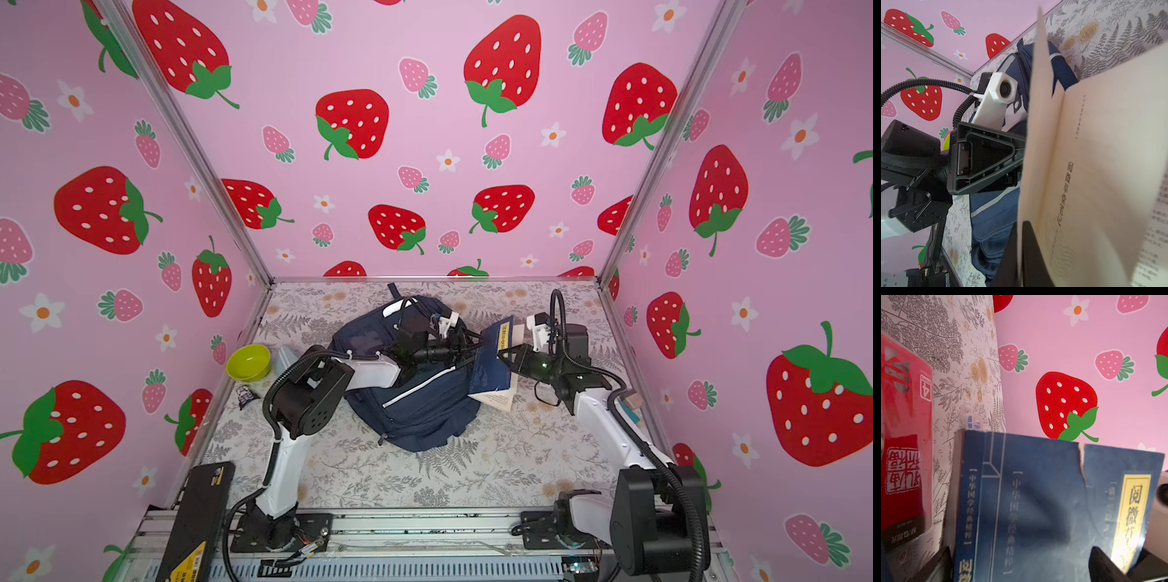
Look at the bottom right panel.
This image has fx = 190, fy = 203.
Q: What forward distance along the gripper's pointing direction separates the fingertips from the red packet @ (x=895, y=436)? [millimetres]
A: 86mm
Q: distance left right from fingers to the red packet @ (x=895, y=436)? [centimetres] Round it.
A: 10cm to the left
